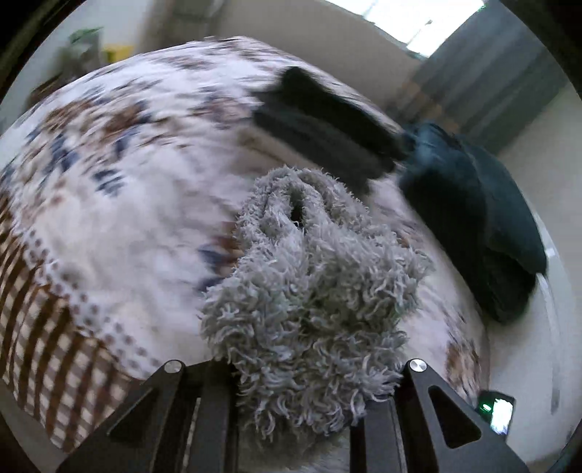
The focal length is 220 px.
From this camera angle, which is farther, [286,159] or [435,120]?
[435,120]

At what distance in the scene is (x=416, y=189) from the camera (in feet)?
2.055

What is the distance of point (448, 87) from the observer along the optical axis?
3.028 feet

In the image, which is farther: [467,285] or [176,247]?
[467,285]

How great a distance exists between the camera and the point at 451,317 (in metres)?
0.491

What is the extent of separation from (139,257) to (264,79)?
2.531 feet

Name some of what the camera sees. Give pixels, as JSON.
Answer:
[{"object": "grey curtain", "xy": [487, 76]}, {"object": "shaggy grey fleece pants", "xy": [309, 291]}]

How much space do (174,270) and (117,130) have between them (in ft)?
1.036

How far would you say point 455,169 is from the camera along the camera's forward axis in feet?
1.985

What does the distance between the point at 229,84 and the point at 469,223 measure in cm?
88.8

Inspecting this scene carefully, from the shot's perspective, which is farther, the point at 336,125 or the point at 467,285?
the point at 467,285

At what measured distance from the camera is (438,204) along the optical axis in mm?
607

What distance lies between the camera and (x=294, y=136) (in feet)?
1.392

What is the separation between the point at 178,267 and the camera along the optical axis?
0.237 metres

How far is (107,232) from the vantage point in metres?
0.204

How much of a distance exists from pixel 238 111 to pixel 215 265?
0.410 meters

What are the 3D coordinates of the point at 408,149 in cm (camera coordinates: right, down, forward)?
(53.7, -44.9, 85.8)

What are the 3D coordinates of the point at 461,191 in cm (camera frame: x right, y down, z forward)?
(57.3, -18.7, 57.7)
